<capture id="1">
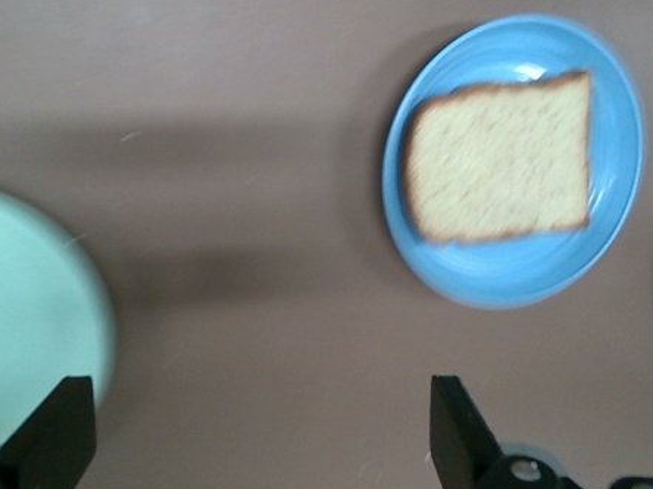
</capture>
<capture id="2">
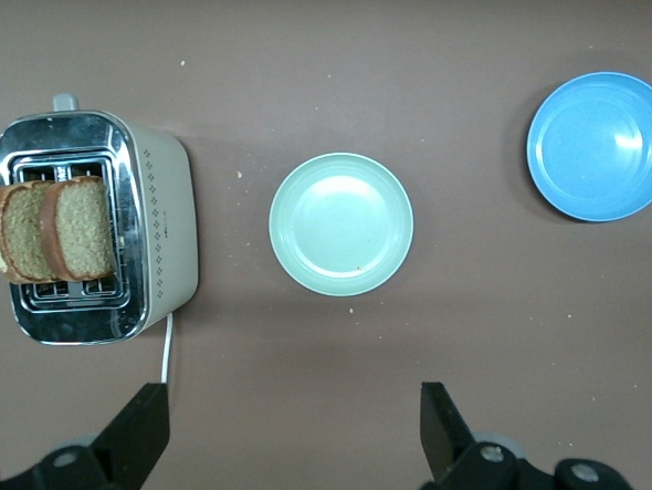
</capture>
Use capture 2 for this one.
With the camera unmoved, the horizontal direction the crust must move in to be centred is right.
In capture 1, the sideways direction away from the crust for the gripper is left.
